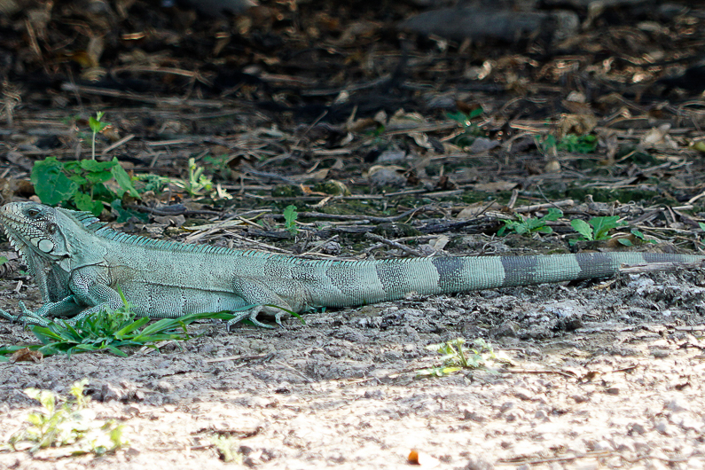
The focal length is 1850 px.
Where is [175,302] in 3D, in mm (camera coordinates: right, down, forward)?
(-693, 265, 7228)

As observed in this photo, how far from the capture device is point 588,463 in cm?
461

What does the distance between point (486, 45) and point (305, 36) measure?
5.74 ft

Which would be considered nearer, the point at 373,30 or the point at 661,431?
the point at 661,431

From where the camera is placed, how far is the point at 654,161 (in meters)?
10.9

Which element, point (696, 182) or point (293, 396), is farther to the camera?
point (696, 182)

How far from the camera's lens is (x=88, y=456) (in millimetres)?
4743

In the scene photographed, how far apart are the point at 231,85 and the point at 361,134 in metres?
2.81

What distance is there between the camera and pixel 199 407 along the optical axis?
5.32m

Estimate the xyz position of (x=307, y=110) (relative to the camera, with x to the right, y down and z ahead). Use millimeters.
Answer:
(-332, -916, 13563)

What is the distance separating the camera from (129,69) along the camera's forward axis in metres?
15.7

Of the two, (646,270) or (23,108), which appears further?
(23,108)

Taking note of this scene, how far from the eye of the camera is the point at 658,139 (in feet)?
37.7

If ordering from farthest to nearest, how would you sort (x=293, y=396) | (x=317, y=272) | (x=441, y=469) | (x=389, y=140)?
(x=389, y=140)
(x=317, y=272)
(x=293, y=396)
(x=441, y=469)

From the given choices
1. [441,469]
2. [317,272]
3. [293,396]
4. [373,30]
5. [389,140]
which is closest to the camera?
[441,469]

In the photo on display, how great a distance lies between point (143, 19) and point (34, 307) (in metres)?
10.9

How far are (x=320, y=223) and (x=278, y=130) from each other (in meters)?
3.81

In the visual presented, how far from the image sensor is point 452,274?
7238 mm

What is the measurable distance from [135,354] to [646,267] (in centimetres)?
213

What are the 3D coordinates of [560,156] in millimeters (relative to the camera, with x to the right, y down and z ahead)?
(1270, -478, 11235)

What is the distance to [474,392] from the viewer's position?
5.44 m

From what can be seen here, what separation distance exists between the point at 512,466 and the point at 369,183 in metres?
5.99

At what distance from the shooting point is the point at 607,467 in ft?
15.0
